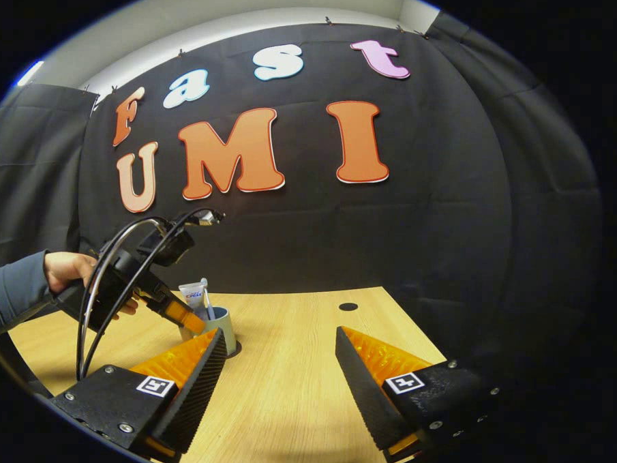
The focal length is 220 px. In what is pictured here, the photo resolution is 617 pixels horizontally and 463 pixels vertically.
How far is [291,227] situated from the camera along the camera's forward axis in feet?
2.17

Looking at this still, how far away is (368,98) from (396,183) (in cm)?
30.4

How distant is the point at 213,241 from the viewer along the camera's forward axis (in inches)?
27.38

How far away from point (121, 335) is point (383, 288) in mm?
814

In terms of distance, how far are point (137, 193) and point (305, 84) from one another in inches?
30.50

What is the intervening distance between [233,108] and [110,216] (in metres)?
0.75

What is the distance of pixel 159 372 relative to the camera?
0.07 m

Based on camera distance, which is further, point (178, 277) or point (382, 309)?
point (178, 277)

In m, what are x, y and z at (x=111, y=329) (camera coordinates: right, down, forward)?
(-0.577, 0.324, 0.409)

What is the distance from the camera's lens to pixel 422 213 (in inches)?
24.03

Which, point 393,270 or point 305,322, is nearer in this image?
point 305,322

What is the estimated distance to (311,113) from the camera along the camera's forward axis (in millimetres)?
581

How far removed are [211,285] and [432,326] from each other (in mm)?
847

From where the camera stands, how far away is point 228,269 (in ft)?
2.33

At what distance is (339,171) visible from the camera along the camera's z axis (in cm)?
61.1

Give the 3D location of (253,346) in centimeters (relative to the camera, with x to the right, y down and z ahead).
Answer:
(-10.7, 27.0, 40.2)

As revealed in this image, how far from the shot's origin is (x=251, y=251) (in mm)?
689

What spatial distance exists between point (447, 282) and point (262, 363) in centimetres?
63.7

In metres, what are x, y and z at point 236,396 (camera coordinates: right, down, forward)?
(-0.099, 0.289, 0.244)

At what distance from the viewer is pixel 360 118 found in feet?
1.87
